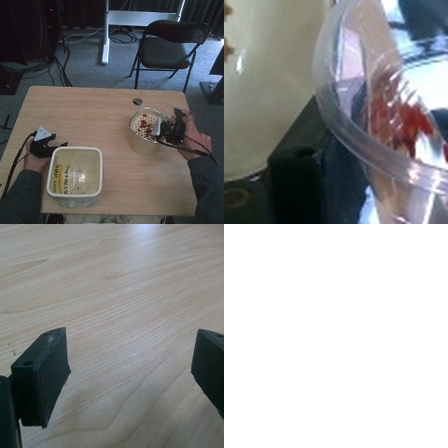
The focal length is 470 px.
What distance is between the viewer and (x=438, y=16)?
0.112 m

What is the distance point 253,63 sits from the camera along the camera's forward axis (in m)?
0.154

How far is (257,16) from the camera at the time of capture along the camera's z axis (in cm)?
15.8

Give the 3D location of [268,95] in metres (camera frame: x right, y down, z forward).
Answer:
(-0.020, -0.005, 0.149)

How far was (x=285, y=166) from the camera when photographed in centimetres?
7.4

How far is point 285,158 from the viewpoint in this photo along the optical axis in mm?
74

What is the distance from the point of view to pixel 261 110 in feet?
0.478

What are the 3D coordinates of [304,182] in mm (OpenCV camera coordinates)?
(-4, 11, 74)

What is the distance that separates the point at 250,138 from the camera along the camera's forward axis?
13.7cm

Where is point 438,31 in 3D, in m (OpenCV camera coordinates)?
(0.026, -0.020, 0.115)

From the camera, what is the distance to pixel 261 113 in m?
0.145

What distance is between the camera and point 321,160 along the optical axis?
0.241 feet
